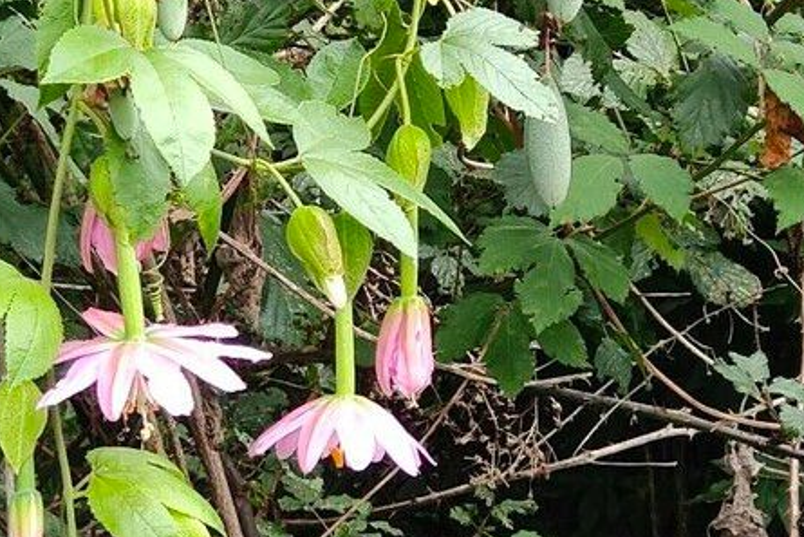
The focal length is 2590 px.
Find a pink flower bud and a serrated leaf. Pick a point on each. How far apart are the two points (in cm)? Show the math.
Pink flower bud: pixel (405, 349), depth ≈ 147.5 cm
Serrated leaf: pixel (156, 514), depth ≈ 134.7 cm
Offset across the image ≈ 15.7 cm
Depth offset = 147.5 - 134.7 = 12.8 cm
Total distance = sqrt(offset across the image^2 + depth offset^2) = sqrt(15.7^2 + 12.8^2) = 20.3 cm
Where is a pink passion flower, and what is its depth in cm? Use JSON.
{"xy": [149, 364], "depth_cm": 132.5}
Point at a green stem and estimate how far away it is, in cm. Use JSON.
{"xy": [65, 465], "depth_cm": 138.3}
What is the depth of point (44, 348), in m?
1.293
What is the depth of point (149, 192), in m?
1.316
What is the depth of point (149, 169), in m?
1.317
